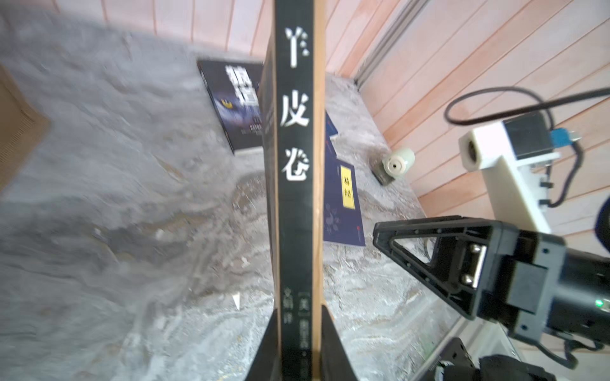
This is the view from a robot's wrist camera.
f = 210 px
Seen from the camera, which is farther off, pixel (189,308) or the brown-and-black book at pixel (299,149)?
Pixel (189,308)
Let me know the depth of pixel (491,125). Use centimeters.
16.0 cm
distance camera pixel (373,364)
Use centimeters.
33.7 cm
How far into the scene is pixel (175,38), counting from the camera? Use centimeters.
45.8 cm
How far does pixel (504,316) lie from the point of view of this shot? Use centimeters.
13.7 cm
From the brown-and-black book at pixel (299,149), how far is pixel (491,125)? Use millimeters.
184 mm
